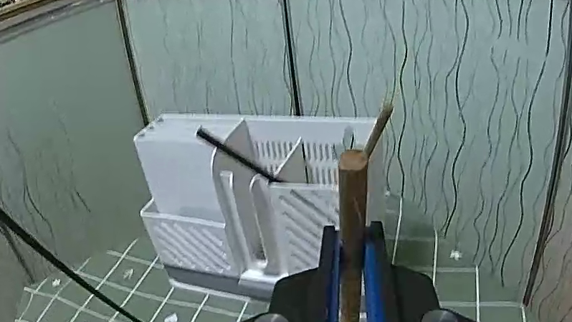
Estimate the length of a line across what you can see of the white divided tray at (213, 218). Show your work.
Real size: about 16.9 cm
Opposite edges: (249, 283), (254, 117)
Size in the image = sqrt((254 - 249)^2 + (283 - 117)^2) = 166 px
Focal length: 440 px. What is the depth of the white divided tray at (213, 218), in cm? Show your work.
Distance = focal length * real size / size in the image = 440 * 16.9 / 166 = 44.8 cm
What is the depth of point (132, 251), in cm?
52.0
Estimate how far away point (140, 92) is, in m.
0.97
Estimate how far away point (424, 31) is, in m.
0.62
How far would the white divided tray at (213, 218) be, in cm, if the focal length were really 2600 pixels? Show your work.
Distance = focal length * real size / size in the image = 2600 * 16.9 / 166 = 264.7 cm
